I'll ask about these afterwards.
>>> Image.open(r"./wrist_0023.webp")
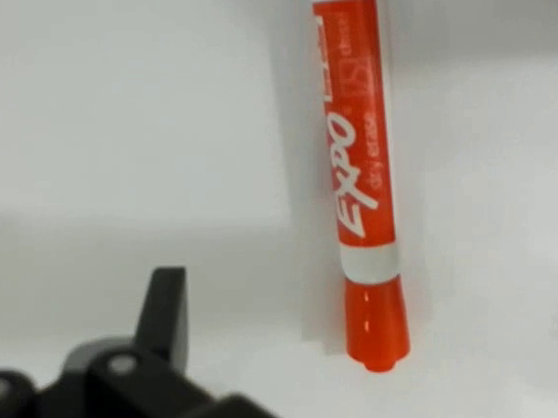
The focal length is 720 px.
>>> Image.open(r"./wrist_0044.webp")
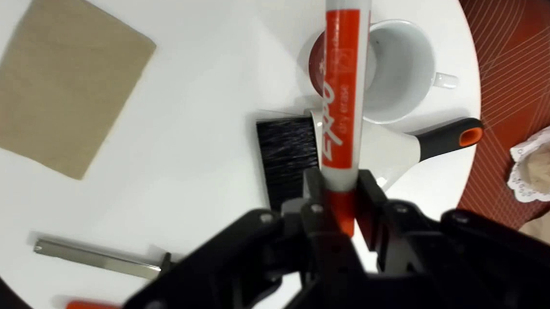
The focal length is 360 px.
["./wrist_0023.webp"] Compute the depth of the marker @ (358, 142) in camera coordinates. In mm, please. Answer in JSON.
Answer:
{"value_mm": 194}
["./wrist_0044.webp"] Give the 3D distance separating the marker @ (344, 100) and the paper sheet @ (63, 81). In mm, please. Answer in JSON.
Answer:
{"value_mm": 304}
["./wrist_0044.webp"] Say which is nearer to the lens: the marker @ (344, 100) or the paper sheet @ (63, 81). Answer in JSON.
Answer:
{"value": "marker"}
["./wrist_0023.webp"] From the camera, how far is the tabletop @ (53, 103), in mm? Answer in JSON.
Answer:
{"value_mm": 196}
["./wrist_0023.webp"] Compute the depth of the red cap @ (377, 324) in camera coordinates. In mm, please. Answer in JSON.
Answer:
{"value_mm": 210}
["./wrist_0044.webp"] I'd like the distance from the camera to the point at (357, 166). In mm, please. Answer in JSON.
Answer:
{"value_mm": 159}
